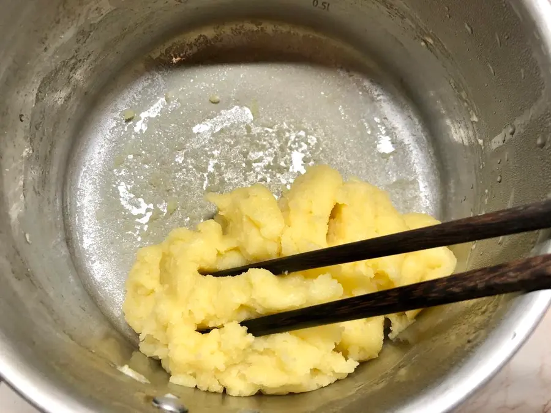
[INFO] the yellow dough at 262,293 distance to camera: 8.9 inches
